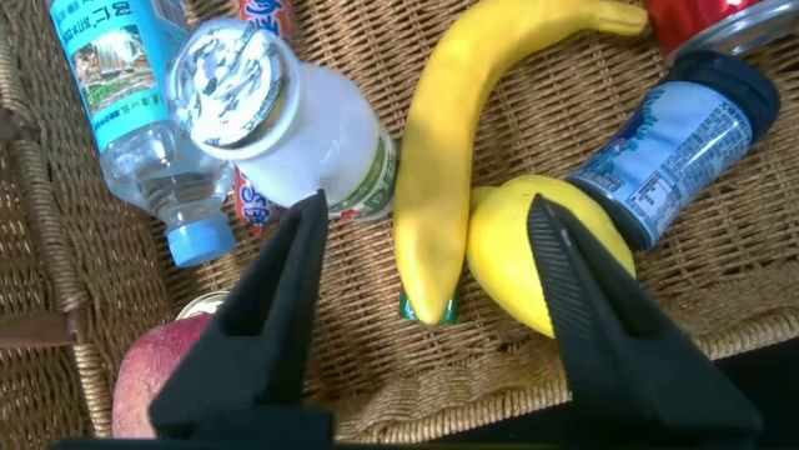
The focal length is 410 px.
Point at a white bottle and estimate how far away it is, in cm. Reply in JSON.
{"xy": [270, 111], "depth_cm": 10.6}
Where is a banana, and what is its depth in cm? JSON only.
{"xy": [506, 29], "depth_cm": 19.2}
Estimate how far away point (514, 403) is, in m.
0.164
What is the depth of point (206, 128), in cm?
10.9
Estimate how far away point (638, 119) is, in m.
0.184
